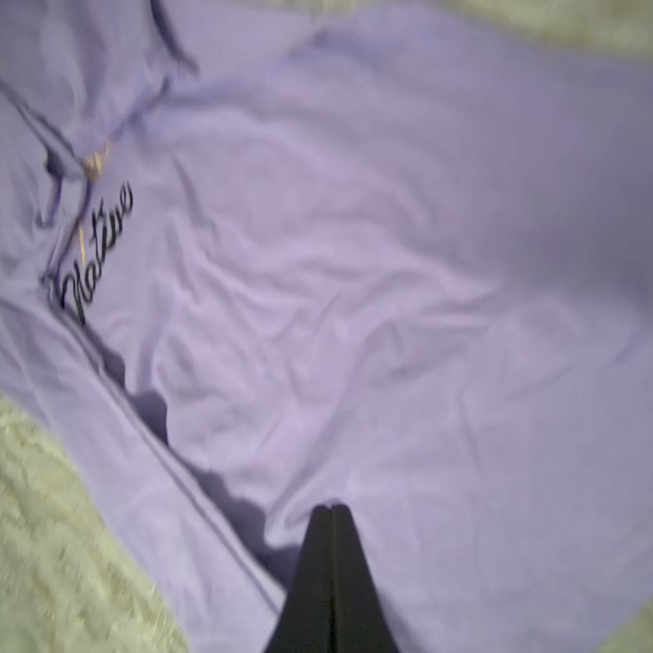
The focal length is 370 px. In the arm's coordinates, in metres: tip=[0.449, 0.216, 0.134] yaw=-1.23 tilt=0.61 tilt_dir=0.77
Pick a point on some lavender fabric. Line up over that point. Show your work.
Lavender fabric: at (461, 279)
Where the gripper would land: (394, 433)
Error right in the image ≈ 0.038 m
Error up in the image ≈ 0.081 m
Image right, in the arm's axes = (cos(yaw), sin(yaw)) = (cos(-1.23), sin(-1.23)) = (0.334, -0.942)
Image up, in the arm's axes = (-sin(yaw), cos(yaw)) = (0.942, 0.334)
Move = error right · image right + error up · image up = 0.038 · (0.334, -0.942) + 0.081 · (0.942, 0.334) = (0.089, -0.009) m
New position = tip + move = (0.449, 0.216) + (0.089, -0.009) = (0.538, 0.207) m
Length of the move = √(0.089² + (-0.009)²) = 0.089 m
Already lined up (within 0.02 m)? 0.089 ≥ 0.02, so no
